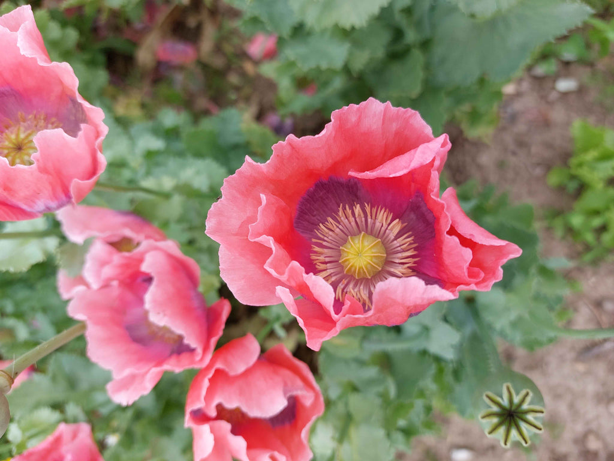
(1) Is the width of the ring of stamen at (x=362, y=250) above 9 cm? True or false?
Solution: False
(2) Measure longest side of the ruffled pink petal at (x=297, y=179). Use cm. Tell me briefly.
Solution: Around 7.4 cm long.
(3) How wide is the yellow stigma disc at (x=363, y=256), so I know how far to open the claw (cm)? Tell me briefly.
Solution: Looks like 1.6 cm.
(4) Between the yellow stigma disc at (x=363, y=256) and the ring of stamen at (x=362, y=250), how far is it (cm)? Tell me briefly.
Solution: About 0.2 cm apart.
